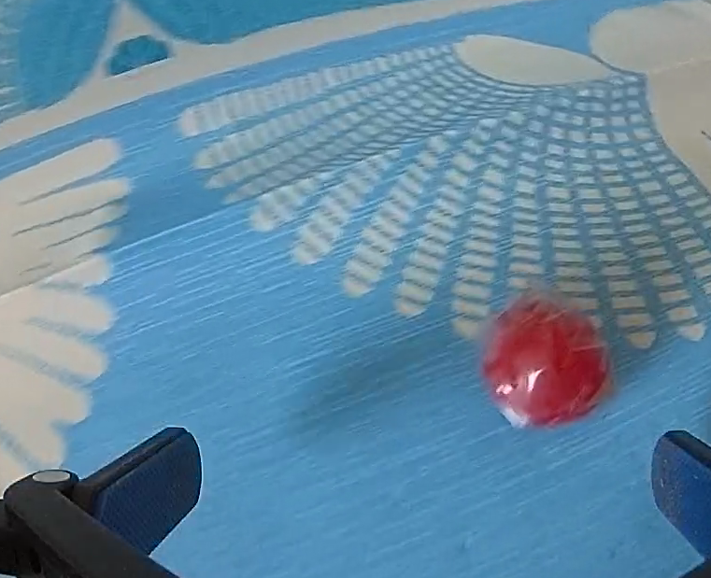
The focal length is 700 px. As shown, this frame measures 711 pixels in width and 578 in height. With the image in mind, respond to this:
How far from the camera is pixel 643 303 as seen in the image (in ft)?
0.59

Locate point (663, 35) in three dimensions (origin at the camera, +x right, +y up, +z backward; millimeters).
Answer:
(116, 97, -234)

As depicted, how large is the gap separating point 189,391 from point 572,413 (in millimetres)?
100

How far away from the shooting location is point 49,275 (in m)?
0.20

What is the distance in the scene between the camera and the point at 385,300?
0.19m

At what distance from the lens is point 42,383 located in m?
0.19

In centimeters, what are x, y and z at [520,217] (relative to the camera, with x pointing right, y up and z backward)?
(4.8, 2.1, -20.0)

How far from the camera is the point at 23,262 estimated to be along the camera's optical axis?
207mm

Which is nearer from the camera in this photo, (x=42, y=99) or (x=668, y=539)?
(x=668, y=539)

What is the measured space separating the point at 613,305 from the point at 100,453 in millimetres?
146

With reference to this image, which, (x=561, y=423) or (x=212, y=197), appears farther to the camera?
(x=212, y=197)

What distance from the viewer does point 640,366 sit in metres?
0.17

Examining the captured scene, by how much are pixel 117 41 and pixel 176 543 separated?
154 mm

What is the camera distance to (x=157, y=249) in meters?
0.21

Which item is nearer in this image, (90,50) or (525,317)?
(525,317)

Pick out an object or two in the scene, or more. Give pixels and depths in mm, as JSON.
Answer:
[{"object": "blue cloth", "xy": [359, 532], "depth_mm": 159}, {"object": "small red fruit", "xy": [546, 369], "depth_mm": 152}]

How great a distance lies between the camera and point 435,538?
0.513 ft

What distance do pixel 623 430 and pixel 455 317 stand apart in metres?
0.05
